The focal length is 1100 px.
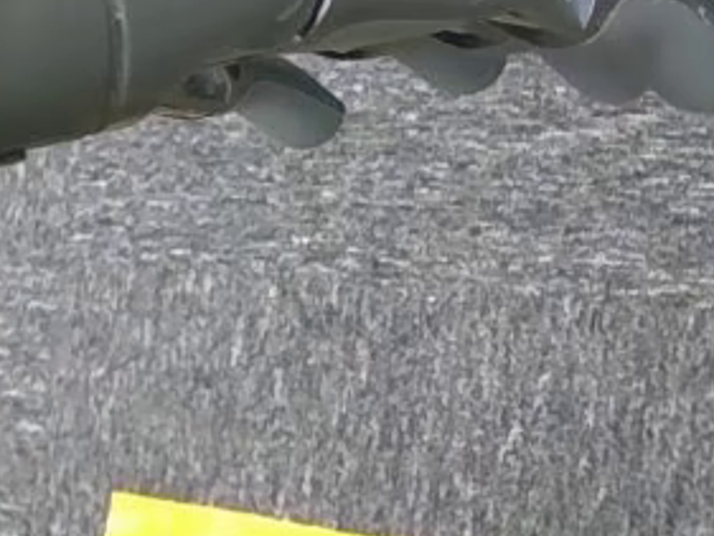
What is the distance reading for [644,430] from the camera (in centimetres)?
75.8

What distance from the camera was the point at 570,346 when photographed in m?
0.795

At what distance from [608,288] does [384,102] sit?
0.247 metres

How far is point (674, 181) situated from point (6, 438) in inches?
24.63

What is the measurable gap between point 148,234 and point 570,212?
0.379 m

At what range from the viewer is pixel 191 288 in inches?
37.60

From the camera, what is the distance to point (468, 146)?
86.5 centimetres

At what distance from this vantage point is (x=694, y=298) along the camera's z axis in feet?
2.494

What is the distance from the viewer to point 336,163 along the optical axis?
91.6 centimetres

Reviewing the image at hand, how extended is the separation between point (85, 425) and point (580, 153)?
1.597ft

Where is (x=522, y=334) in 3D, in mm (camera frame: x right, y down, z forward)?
(125, 50, 814)

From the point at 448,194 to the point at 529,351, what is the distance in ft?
0.471

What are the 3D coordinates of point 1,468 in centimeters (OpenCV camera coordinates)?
(-31.4, 18.1, 100.7)

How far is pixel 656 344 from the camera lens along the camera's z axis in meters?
0.766

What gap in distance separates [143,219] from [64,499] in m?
0.252

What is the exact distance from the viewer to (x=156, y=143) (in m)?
1.000

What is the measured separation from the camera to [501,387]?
2.665 ft

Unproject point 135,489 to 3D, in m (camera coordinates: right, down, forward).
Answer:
(-0.184, 0.188, 0.942)
